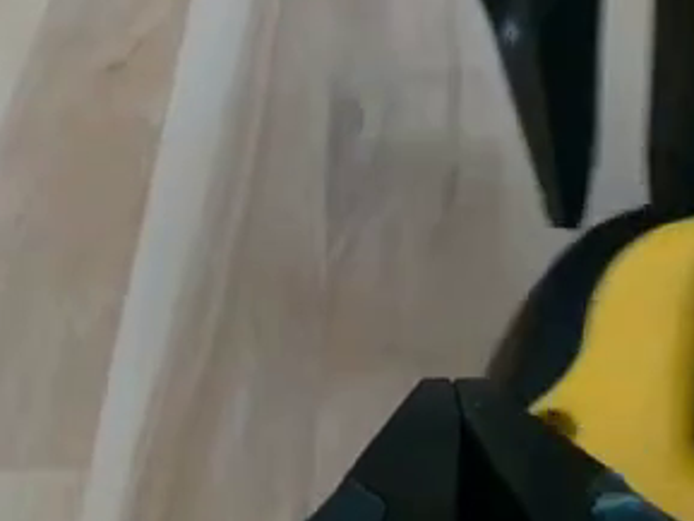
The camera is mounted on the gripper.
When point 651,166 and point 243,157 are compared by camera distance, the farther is point 243,157.
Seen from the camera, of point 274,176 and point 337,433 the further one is point 274,176.
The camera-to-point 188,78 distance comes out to 21.9cm.
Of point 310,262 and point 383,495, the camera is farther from point 310,262.
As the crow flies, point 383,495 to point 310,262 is 11.4cm.
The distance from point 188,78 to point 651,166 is 13.3cm.
